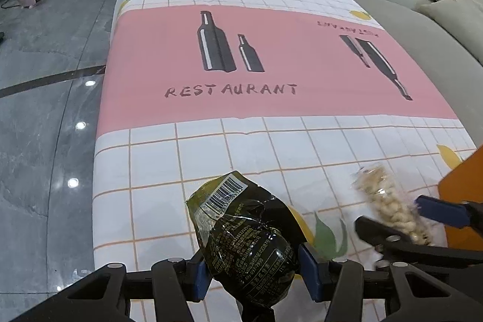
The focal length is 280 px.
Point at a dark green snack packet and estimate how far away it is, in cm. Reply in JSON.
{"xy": [248, 251], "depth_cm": 13.4}
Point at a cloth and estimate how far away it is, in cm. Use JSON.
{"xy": [259, 57], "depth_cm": 36.2}
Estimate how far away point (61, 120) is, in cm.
69.6
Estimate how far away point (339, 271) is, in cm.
10.4
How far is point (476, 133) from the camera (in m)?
0.431
